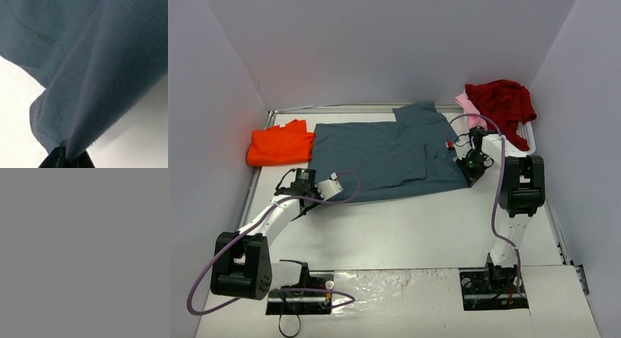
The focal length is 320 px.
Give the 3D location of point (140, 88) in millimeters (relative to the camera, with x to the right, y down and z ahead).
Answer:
(22, 2, 127)

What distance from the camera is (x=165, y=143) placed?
163mm

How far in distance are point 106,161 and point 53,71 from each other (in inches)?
2.53

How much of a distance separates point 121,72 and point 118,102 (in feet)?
0.04

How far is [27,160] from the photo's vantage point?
230 millimetres

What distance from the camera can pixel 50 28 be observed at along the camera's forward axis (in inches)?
6.27

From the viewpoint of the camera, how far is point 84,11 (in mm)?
146

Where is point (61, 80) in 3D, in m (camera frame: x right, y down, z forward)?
(-0.011, -0.001, 0.150)

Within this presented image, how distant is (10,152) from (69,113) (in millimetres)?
108

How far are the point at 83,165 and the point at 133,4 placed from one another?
61 millimetres

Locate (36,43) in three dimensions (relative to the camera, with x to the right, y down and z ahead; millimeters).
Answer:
(-24, -20, 168)

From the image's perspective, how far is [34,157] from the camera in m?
0.22

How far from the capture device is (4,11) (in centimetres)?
16.6

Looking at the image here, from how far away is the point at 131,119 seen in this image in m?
0.17

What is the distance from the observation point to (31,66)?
0.584 ft

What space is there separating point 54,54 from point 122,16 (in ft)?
0.18

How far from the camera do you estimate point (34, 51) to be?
171mm
